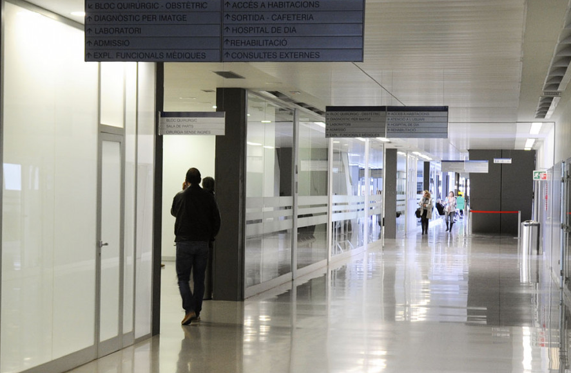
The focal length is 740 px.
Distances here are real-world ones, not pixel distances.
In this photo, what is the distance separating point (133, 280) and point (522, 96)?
7044 mm

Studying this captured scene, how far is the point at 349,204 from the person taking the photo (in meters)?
18.5

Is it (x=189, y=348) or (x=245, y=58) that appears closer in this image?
(x=245, y=58)

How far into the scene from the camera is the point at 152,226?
25.2 feet

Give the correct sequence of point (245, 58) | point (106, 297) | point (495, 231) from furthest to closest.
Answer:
point (495, 231)
point (106, 297)
point (245, 58)

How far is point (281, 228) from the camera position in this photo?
12656mm

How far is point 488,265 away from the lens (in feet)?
51.8

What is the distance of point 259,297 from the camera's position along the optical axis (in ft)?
35.8

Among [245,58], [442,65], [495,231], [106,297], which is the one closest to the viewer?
[245,58]

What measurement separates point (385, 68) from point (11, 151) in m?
5.24

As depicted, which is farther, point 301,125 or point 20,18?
point 301,125

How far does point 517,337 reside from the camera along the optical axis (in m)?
7.87

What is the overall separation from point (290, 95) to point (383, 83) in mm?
1868

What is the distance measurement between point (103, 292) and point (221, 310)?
2.99m

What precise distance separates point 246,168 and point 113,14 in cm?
591

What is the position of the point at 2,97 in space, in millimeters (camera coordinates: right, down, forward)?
(-2007, -633, 5242)

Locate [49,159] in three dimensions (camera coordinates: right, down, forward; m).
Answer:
(-1.86, -0.21, 5.84)

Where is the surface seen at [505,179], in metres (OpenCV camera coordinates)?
(8.48, -0.29, 28.36)

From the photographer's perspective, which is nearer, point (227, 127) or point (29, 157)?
point (29, 157)

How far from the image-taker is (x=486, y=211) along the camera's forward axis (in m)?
28.4

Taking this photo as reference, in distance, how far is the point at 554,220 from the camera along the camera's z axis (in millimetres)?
15156

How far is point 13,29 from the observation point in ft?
17.7

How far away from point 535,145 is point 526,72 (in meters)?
17.0
